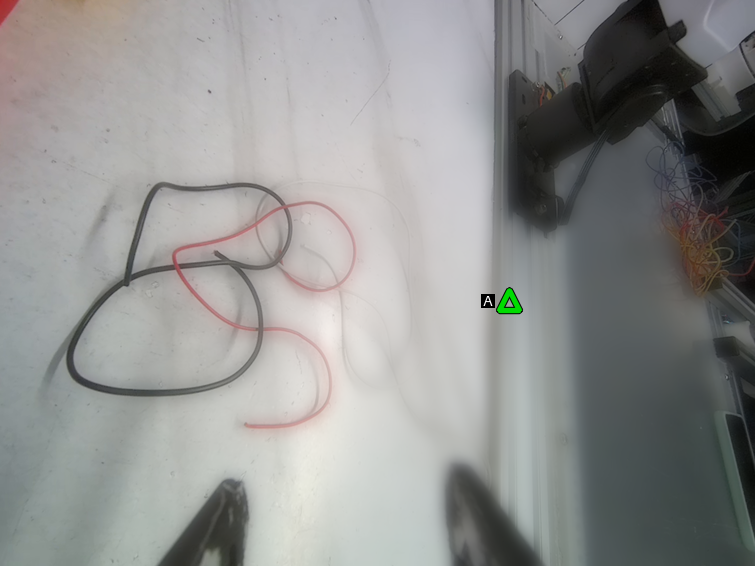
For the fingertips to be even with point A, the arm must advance 229mm.
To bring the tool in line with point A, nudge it right.
